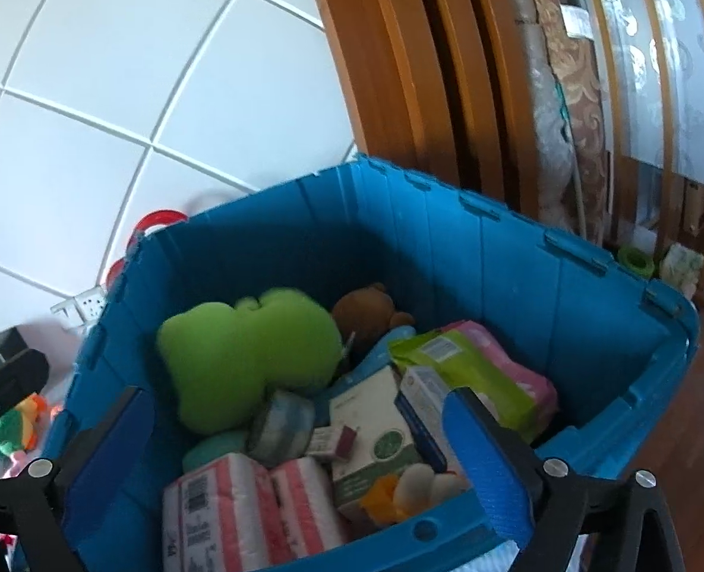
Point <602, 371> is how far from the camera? 222 millimetres
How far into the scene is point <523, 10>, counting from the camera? 711 millimetres
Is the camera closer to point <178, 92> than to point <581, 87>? yep
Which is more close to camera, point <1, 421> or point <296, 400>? point <296, 400>
